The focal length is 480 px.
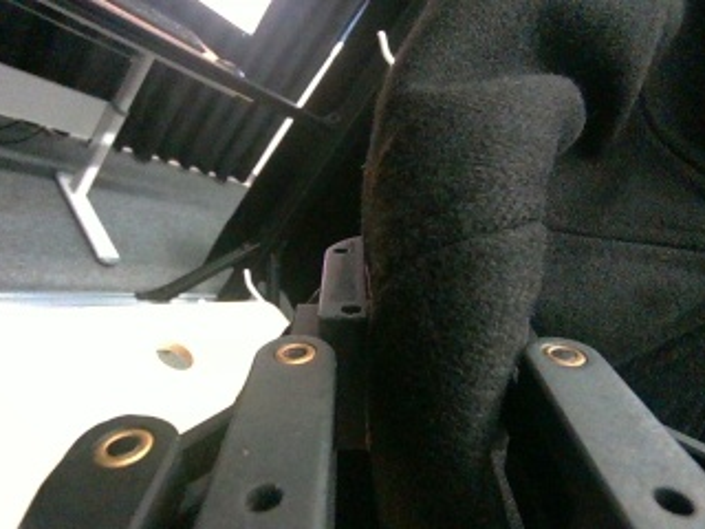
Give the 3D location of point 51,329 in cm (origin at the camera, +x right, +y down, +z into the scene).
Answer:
(-31.0, 6.7, 49.2)

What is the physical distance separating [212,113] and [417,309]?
2.474m

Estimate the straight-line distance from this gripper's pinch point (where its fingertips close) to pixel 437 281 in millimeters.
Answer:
38

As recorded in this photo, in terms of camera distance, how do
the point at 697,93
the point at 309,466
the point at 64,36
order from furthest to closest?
the point at 64,36
the point at 697,93
the point at 309,466

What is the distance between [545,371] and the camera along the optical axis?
0.230 feet

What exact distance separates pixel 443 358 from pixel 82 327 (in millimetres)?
544

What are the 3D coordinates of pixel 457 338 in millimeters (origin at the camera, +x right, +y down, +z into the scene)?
(16, 11, 73)

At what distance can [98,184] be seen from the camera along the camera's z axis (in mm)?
1910

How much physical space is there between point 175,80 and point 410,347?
233.6 cm

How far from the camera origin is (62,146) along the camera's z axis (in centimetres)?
197.2

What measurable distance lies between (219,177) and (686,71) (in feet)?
8.687

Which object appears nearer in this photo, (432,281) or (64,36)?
(432,281)

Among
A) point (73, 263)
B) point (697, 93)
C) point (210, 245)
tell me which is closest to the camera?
point (697, 93)

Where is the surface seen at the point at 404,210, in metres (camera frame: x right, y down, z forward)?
(0.009, -0.009, 0.080)

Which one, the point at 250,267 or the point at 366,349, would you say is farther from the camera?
the point at 250,267

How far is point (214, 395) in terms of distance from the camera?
1.836 ft

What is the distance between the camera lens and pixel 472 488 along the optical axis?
0.070 m

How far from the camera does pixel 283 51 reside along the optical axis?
2153 mm

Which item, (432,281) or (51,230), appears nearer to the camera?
(432,281)

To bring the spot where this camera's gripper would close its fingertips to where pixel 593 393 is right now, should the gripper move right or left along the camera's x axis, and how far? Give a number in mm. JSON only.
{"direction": "right", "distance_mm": 22}

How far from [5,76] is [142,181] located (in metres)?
0.740

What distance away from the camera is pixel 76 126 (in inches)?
63.68

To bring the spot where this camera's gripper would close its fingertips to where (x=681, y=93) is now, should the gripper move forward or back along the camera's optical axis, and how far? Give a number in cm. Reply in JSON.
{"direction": "forward", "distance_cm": 5.9}

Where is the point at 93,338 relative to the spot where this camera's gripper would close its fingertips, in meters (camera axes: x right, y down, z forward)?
(-0.289, 0.072, 0.401)

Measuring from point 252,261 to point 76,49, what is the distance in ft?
3.296

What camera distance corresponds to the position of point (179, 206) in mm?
2178

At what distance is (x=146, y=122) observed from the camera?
217.7 centimetres
